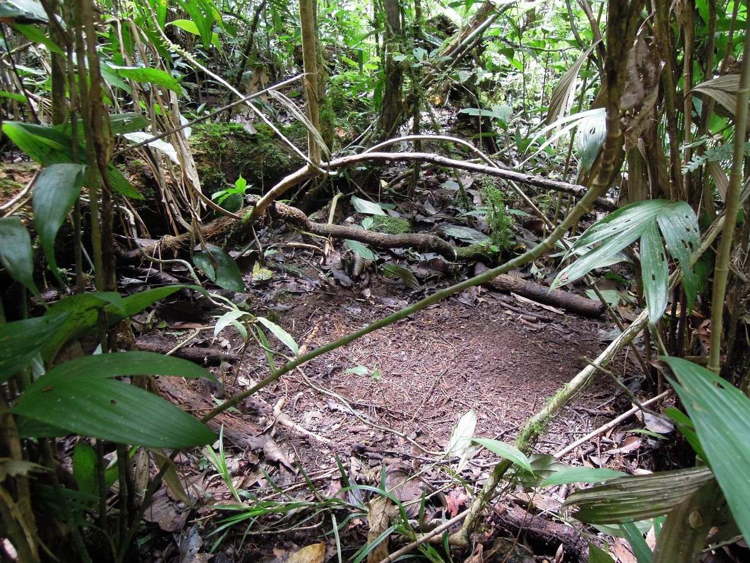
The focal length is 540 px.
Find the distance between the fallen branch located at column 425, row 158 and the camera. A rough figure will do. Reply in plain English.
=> I'd say 200 cm.
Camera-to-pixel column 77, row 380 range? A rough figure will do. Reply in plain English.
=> Roughly 85 cm from the viewpoint.
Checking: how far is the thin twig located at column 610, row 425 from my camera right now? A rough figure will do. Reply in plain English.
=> I'd say 153 cm.
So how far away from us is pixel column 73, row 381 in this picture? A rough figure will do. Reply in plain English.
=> Its depth is about 84 cm.
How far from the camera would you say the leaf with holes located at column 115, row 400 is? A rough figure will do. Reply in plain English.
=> Roughly 84 cm.
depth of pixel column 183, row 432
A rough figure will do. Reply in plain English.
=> Maybe 85 cm.
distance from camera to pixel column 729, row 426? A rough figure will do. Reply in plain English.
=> It's about 79 cm away.
